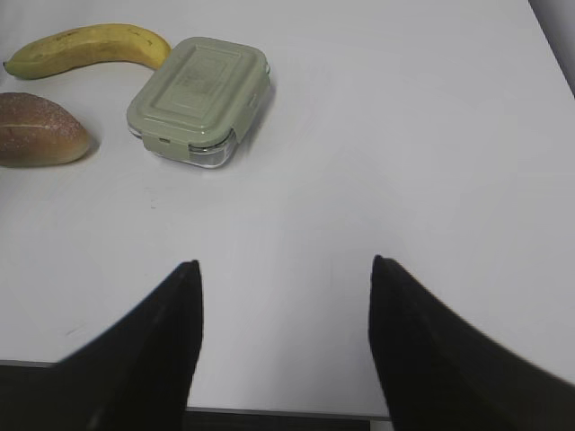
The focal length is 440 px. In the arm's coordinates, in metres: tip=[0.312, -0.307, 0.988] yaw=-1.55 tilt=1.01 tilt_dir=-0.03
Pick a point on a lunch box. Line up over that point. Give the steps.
Lunch box: pixel (199, 100)
Going straight down, the gripper lands at: (257, 411)
Error right in the picture ~ -0.059 m
Error up in the picture ~ 0.253 m
Picture right, in the arm's axes = (cos(yaw), sin(yaw)) = (cos(-1.55), sin(-1.55)) = (0.021, -1.000)
Picture up, in the arm's axes = (-sin(yaw), cos(yaw)) = (1.000, 0.021)
Move = error right * picture right + error up * picture up = -0.059 * (0.021, -1.000) + 0.253 * (1.000, 0.021) = (0.252, 0.064) m
Goal = tip + move = (0.312, -0.307) + (0.252, 0.064) = (0.564, -0.243) m
Distance to move = sqrt(0.252**2 + 0.064**2) = 0.260 m
Lined up already (within 0.02 m)? 0.260 >= 0.02, so no
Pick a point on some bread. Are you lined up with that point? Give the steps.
Bread: pixel (40, 129)
Going straight down, the gripper lands at: (257, 411)
Error right in the picture ~ -0.198 m
Error up in the picture ~ 0.230 m
Picture right, in the arm's axes = (cos(yaw), sin(yaw)) = (cos(-1.55), sin(-1.55)) = (0.021, -1.000)
Picture up, in the arm's axes = (-sin(yaw), cos(yaw)) = (1.000, 0.021)
Move = error right * picture right + error up * picture up = -0.198 * (0.021, -1.000) + 0.230 * (1.000, 0.021) = (0.226, 0.203) m
Goal = tip + move = (0.312, -0.307) + (0.226, 0.203) = (0.538, -0.104) m
Distance to move = sqrt(0.226**2 + 0.203**2) = 0.304 m
Lined up (within 0.02 m)? 0.304 >= 0.02, so no
